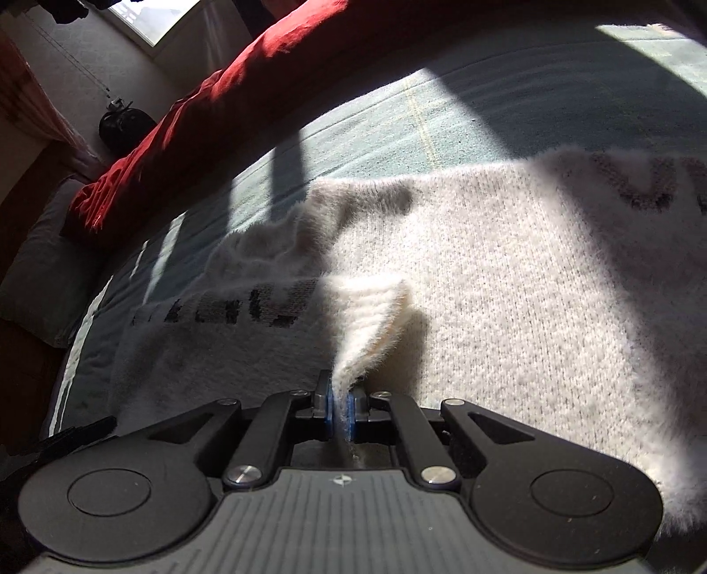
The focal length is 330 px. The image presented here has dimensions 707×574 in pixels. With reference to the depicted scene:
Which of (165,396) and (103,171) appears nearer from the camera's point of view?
(165,396)

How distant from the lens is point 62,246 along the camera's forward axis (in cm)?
83.7

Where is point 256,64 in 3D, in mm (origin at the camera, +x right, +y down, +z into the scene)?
(-147, -413, 443)

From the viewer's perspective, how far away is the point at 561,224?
4.69 inches

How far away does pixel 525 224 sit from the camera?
13.4 centimetres

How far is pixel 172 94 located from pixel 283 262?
2411 millimetres

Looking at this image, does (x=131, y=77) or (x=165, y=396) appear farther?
(x=131, y=77)

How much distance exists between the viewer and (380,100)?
1.050 feet

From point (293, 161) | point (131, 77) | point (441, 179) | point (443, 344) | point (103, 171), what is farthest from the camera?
point (131, 77)

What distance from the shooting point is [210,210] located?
460 mm

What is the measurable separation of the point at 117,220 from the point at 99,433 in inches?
28.46

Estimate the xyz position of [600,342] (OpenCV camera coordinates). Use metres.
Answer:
(0.093, 0.014, 0.091)

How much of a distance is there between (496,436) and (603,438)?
0.158ft

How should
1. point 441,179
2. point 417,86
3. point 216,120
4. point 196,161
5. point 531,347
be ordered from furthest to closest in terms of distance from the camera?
1. point 196,161
2. point 216,120
3. point 417,86
4. point 441,179
5. point 531,347

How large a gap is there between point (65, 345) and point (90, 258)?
32.4 cm

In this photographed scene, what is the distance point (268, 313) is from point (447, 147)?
17.7 centimetres

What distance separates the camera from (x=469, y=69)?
256 mm

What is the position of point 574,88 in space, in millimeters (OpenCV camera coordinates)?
(187, -173, 170)

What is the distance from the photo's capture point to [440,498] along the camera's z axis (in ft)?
0.16

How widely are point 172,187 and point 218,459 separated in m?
0.75

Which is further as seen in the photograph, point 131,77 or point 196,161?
point 131,77

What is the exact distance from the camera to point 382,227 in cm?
20.4

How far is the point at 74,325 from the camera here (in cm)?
83.2
